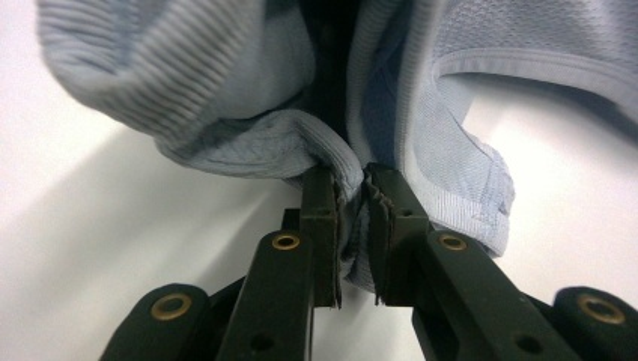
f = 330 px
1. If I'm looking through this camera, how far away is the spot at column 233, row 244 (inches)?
4.7
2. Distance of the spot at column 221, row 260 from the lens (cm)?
11.6
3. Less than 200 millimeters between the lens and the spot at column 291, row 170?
Yes.
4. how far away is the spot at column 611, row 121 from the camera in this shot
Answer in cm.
16.8
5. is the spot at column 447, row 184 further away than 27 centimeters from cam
No.
